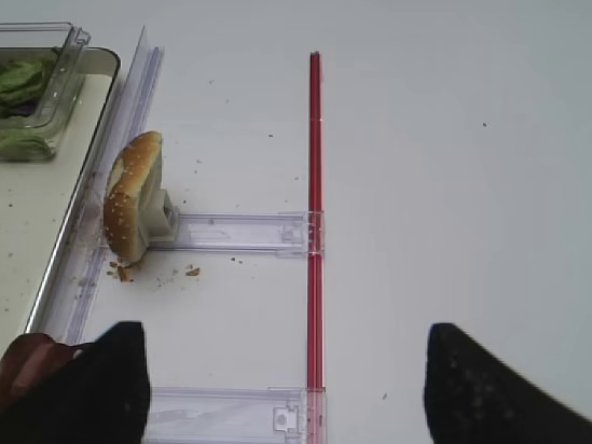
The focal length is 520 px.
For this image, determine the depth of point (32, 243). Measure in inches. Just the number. 15.9
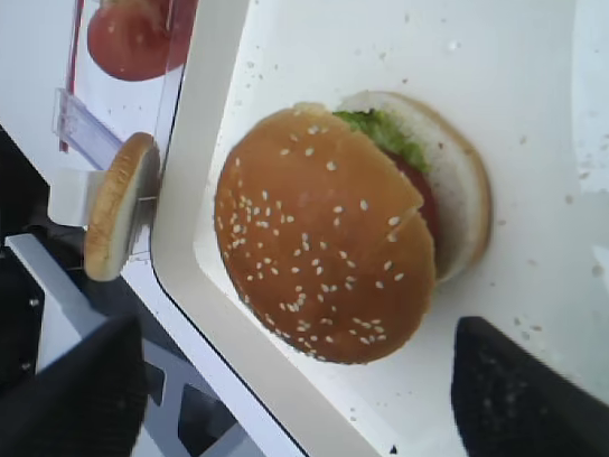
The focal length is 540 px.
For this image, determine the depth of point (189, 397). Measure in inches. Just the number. 20.6
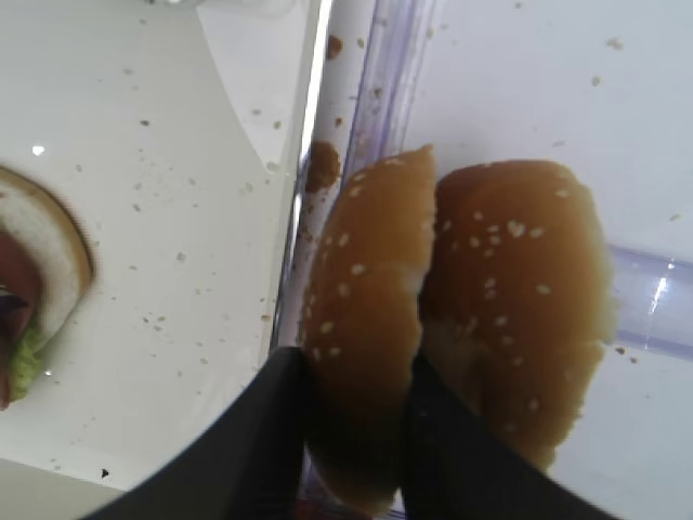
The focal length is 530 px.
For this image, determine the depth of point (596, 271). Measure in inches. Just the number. 4.2
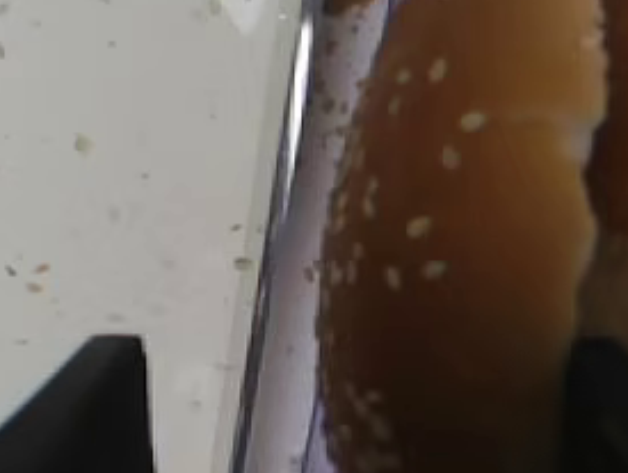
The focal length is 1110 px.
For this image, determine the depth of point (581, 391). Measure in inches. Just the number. 4.3
